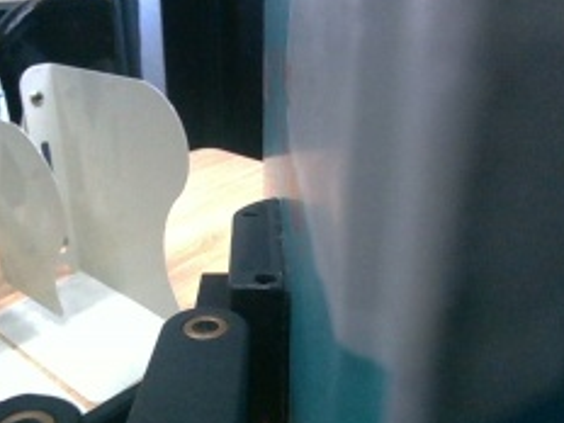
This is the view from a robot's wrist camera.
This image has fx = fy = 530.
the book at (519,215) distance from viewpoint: 46 millimetres
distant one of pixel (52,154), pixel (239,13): pixel (239,13)
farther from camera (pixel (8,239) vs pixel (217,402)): pixel (8,239)
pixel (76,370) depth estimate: 329 millimetres
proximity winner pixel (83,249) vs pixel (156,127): pixel (156,127)
